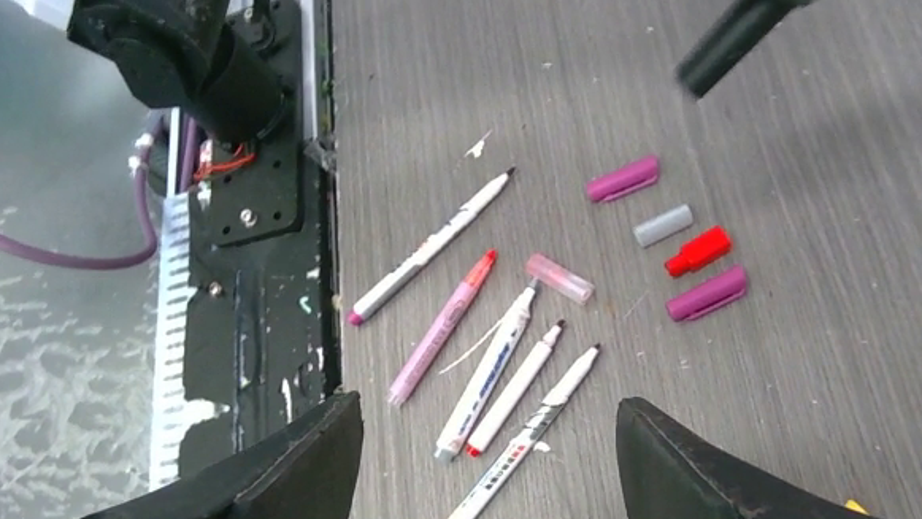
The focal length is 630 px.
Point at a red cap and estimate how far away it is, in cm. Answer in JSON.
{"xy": [700, 251], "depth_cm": 32.2}
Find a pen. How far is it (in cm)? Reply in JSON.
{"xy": [435, 243], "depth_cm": 37.4}
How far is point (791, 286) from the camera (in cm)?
31.4
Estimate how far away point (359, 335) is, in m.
0.38
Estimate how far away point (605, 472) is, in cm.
31.6
